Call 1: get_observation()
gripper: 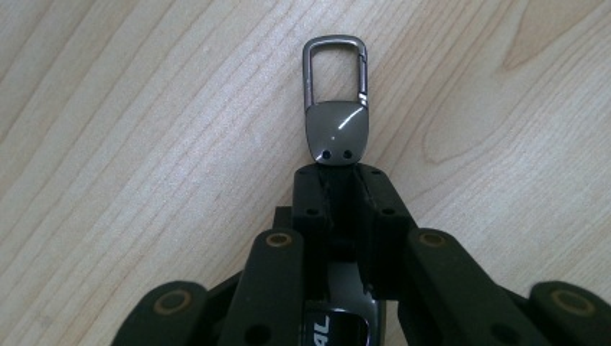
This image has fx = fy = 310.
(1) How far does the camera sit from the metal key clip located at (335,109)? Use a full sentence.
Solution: The range from the camera to the metal key clip located at (335,109) is 0.087 m.
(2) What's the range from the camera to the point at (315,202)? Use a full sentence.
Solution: The z-distance from the camera to the point at (315,202) is 0.080 m.
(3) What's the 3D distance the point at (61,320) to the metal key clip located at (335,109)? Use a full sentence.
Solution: In the real scene, the point at (61,320) and the metal key clip located at (335,109) are separated by 0.135 m, point to point.
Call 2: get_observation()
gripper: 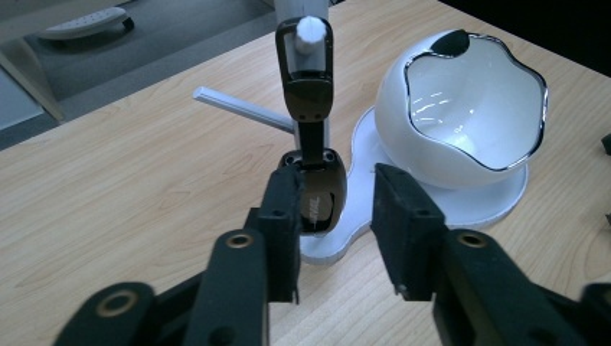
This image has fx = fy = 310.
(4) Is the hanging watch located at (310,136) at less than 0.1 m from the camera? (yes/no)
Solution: No.
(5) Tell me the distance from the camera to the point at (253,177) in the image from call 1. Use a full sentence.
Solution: The camera is separated from the point at (253,177) in the image from call 1 by 0.115 m.
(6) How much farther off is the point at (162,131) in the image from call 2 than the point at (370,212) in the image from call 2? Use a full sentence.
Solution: Along the viewing axis, the point at (162,131) in the image from call 2 lies beyond the point at (370,212) in the image from call 2 by 0.087 m.
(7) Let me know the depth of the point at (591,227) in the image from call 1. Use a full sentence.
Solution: The range from the camera to the point at (591,227) in the image from call 1 is 0.120 m.
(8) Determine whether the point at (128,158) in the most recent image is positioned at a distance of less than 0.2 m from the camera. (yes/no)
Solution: No.
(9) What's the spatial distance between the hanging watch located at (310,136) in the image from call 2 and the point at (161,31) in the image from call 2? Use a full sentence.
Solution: As the crow flies, the hanging watch located at (310,136) in the image from call 2 to the point at (161,31) in the image from call 2 is 1.828 m.
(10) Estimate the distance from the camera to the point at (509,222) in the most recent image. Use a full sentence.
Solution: In camera coordinates, the point at (509,222) in the most recent image has a depth of 0.278 m.
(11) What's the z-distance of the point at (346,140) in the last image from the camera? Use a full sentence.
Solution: The point at (346,140) in the last image appears at a camera distance of 0.341 m.
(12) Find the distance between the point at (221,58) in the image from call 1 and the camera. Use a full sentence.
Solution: The point at (221,58) in the image from call 1 has a depth from the camera of 0.108 m.
